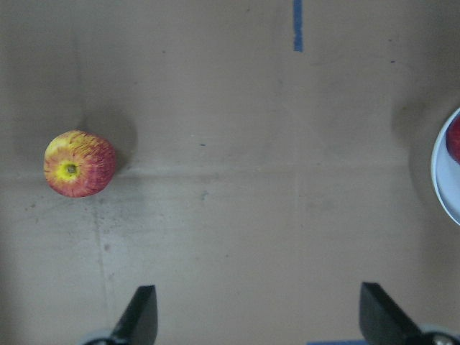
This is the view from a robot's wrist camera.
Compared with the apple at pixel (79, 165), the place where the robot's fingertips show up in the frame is lower.
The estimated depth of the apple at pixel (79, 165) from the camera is 0.33 meters.
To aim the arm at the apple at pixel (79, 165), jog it 0.17 meters left and 0.05 meters up.
